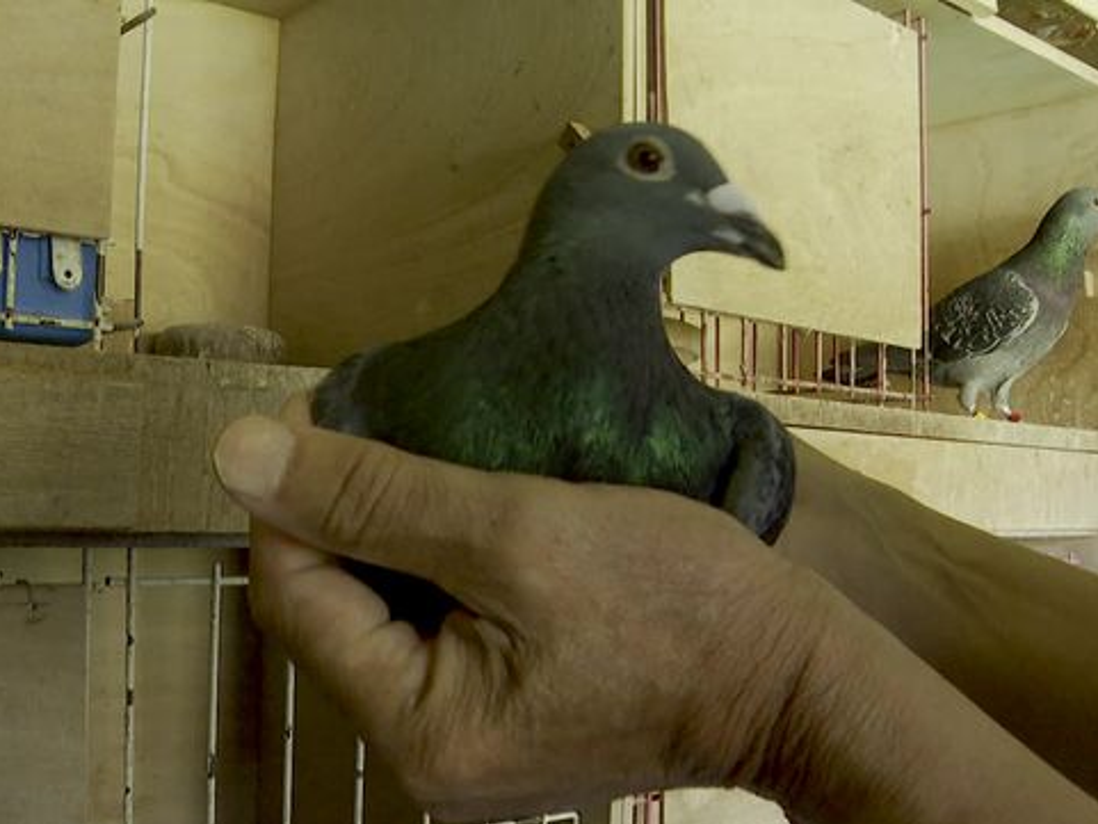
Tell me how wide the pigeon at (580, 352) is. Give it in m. 0.098 meters
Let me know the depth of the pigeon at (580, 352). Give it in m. 0.497 meters
